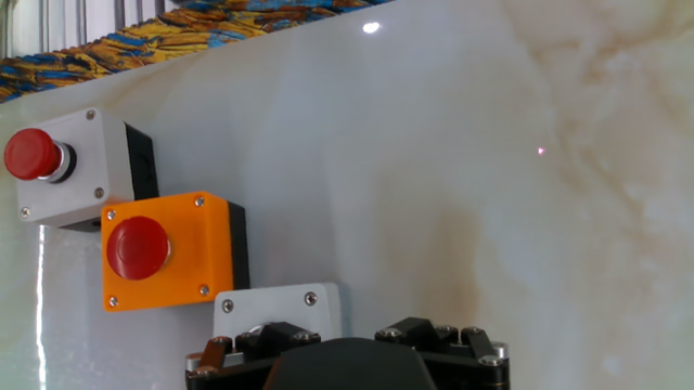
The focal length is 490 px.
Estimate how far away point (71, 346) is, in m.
0.40
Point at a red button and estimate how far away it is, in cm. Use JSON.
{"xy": [138, 242], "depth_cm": 30.8}
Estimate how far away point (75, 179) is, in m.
0.34
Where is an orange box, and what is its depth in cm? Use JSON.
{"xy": [175, 247], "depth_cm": 32.3}
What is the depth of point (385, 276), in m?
0.36
